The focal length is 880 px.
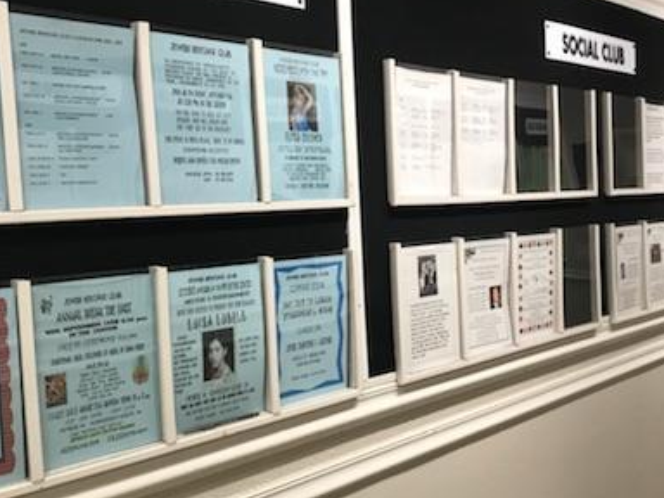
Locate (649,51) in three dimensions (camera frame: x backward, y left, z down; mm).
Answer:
(-3154, -1149, -716)

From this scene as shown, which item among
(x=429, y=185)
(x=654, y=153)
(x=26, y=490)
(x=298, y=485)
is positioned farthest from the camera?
(x=654, y=153)

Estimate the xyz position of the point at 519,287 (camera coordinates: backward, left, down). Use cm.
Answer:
(-246, -53, 11)

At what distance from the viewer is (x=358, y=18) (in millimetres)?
1984

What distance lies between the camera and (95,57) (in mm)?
1476

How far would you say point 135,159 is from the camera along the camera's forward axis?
1.53 m

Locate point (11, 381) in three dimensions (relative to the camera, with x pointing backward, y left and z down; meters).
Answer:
(-1.36, 0.49, 0.20)

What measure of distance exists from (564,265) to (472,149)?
1.93 ft

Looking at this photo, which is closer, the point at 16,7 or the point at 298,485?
the point at 16,7

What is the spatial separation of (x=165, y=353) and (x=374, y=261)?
0.64m

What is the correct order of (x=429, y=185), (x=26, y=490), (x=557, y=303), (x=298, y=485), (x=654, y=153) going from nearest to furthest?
(x=26, y=490) < (x=298, y=485) < (x=429, y=185) < (x=557, y=303) < (x=654, y=153)

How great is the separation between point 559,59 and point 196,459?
1702 mm

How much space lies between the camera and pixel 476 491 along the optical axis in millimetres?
2338

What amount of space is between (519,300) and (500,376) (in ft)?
0.74

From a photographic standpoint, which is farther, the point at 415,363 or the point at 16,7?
the point at 415,363

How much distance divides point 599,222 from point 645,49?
0.73 meters

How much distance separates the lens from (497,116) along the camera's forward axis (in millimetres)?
2374

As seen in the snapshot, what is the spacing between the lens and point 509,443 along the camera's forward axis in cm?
246

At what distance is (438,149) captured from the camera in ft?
7.18

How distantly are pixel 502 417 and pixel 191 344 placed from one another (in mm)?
1129

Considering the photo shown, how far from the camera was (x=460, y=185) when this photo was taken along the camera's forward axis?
7.39 feet

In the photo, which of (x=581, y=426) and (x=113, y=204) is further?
(x=581, y=426)

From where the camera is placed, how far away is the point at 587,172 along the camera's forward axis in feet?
9.06
